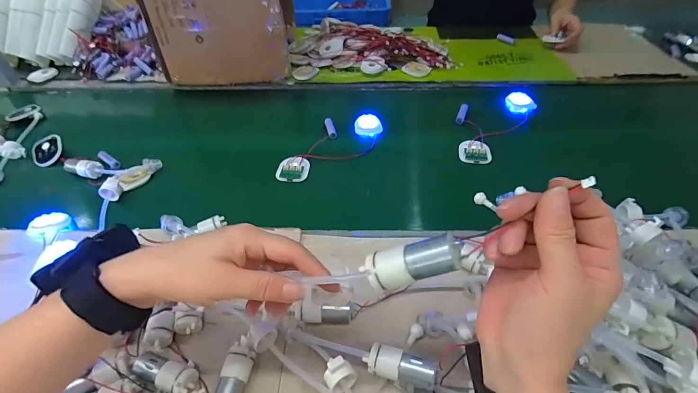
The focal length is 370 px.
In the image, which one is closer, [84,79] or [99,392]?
[99,392]

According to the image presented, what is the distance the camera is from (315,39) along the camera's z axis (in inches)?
35.55

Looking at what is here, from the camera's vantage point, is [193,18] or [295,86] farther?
[295,86]

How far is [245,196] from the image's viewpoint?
0.998 metres

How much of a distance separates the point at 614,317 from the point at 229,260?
313 millimetres

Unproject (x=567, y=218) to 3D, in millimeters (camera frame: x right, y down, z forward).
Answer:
(124, 12, 211)

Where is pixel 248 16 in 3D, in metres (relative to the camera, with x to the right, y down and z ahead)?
(-0.207, -0.371, 0.769)

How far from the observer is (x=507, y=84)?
2.544ft

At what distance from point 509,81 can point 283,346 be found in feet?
2.282

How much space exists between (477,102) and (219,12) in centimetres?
53.6

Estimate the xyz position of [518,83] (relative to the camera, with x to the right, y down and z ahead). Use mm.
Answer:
(356, -237, 780)

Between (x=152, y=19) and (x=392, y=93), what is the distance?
480 mm

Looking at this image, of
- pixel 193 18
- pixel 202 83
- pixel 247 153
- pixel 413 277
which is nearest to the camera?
pixel 413 277

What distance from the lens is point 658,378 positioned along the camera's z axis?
280mm

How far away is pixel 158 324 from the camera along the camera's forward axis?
38.0 cm

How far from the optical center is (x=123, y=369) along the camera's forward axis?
0.354m

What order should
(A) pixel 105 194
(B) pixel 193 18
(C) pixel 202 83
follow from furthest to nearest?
1. (C) pixel 202 83
2. (B) pixel 193 18
3. (A) pixel 105 194

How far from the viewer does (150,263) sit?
0.833 feet

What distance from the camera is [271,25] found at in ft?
2.376

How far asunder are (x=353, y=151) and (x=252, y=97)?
36.6cm

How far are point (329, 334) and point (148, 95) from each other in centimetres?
70.9

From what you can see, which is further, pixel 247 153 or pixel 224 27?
pixel 247 153

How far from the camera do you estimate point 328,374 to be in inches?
13.06
